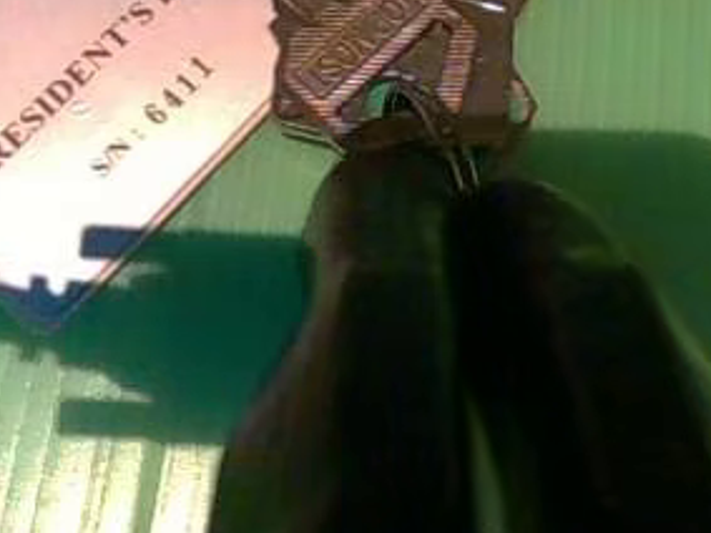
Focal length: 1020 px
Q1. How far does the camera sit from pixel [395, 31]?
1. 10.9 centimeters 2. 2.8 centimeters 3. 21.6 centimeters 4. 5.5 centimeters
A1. 1

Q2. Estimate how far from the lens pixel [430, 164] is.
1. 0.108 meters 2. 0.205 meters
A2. 1

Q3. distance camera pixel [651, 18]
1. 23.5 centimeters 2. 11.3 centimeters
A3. 2

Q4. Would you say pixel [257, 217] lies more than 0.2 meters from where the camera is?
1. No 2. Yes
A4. 1

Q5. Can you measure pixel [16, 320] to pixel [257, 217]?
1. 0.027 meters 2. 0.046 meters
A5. 1

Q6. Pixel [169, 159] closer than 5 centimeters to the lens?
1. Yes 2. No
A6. 2

